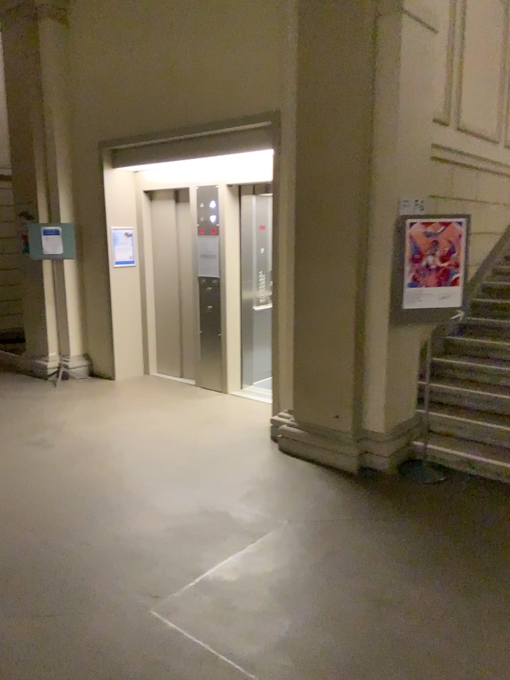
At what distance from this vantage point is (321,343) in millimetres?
4168

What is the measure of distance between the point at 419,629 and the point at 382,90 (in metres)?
3.14

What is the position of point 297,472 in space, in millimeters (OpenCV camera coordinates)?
(313, 1007, 4043)

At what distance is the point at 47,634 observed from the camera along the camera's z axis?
241 cm

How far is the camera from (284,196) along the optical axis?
433 cm

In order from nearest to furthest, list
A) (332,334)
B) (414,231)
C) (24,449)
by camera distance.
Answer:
(414,231) < (332,334) < (24,449)

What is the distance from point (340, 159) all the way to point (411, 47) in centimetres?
87

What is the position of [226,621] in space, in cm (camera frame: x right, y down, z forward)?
(-12, 128, 250)

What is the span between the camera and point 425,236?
148 inches

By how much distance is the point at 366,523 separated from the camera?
3318 millimetres

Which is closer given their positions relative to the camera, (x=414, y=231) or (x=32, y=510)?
(x=32, y=510)

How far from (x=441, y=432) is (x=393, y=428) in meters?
0.44

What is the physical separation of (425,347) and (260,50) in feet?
9.15

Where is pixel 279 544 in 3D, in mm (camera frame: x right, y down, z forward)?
(138, 1169, 3105)

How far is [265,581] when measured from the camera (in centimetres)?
278

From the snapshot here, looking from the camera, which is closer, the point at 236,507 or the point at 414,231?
the point at 236,507

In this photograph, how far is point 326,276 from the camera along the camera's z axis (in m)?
4.06

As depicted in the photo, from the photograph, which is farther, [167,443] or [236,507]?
[167,443]

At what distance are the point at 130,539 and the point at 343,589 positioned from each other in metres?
1.20

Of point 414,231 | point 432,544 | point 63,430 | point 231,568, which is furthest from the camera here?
point 63,430

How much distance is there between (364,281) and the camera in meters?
3.93

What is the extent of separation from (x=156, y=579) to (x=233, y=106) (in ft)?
12.5

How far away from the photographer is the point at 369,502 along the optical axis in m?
3.59
